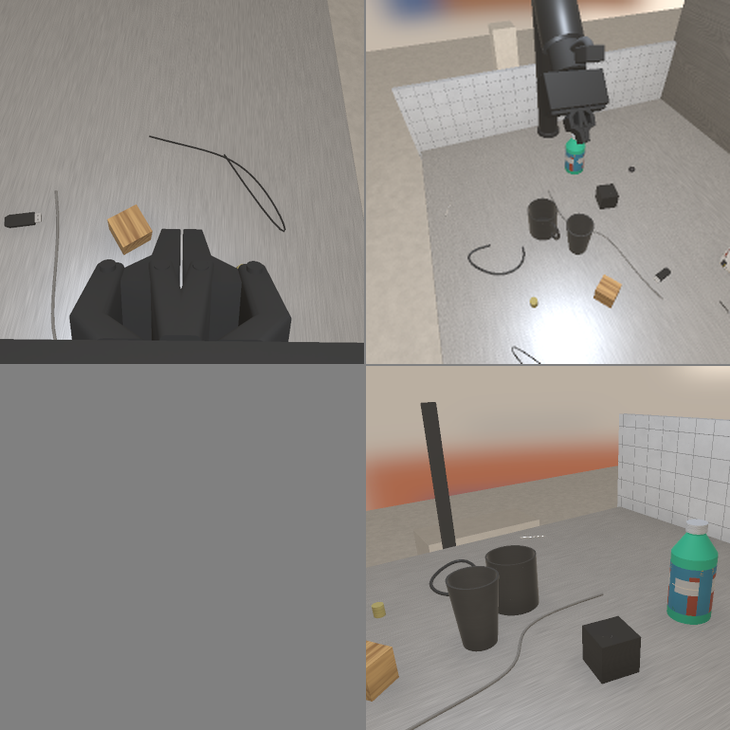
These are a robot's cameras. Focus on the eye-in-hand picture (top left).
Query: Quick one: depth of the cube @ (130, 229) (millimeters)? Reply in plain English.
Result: The range from the camera to the cube @ (130, 229) is 488 mm.
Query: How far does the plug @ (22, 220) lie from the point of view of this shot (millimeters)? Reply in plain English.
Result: Seen from the camera, the plug @ (22, 220) lies at a depth of 512 mm.
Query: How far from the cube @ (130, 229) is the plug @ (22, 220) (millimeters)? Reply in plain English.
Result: As the crow flies, the plug @ (22, 220) to the cube @ (130, 229) is 165 mm.
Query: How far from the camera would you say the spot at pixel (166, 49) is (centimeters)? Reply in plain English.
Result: Seen from the camera, the spot at pixel (166, 49) lies at a depth of 70.5 cm.
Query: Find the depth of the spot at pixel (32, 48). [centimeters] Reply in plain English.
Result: Looking through the camera, the spot at pixel (32, 48) is about 66.1 cm away.
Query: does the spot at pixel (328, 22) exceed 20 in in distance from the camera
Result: yes
